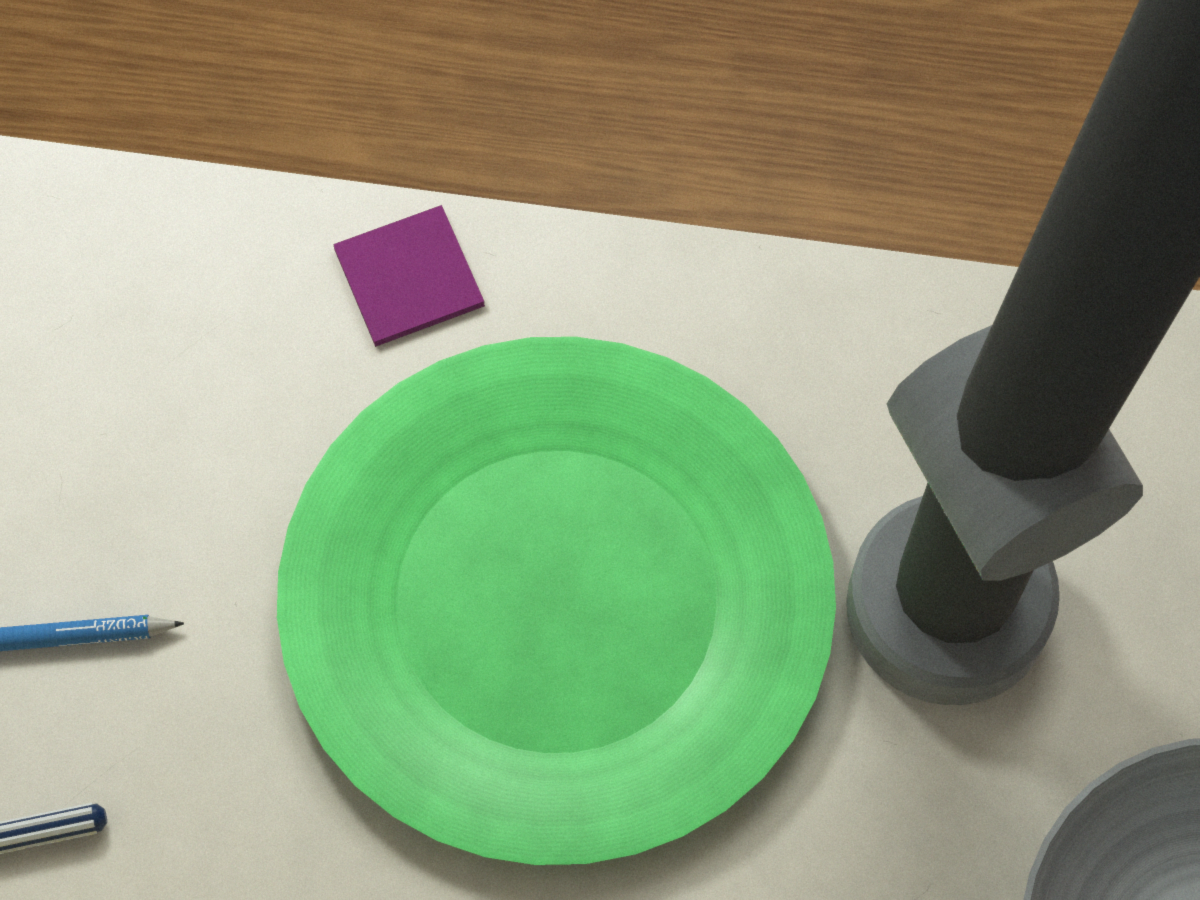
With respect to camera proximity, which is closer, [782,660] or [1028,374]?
[1028,374]

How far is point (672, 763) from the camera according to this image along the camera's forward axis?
1151 millimetres

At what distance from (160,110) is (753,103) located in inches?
19.10

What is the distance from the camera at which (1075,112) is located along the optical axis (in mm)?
2054

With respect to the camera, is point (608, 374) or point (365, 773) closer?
point (365, 773)

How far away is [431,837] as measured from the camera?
1131 millimetres

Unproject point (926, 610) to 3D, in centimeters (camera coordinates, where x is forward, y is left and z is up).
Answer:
(112.7, -14.7, -7.2)

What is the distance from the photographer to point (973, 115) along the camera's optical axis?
6.733 ft

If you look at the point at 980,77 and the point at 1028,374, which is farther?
the point at 980,77

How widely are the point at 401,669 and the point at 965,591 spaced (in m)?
0.269

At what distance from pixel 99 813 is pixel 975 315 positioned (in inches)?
19.24

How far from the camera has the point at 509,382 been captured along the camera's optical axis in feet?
4.006

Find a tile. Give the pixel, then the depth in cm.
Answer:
[408,275], 125.1 cm

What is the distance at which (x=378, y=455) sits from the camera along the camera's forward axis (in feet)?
3.957

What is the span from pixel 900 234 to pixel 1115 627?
86.0cm

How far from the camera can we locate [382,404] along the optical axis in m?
1.213

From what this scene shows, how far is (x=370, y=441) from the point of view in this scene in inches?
47.53

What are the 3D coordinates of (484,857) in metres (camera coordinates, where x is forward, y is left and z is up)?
(1.145, 0.053, -0.186)
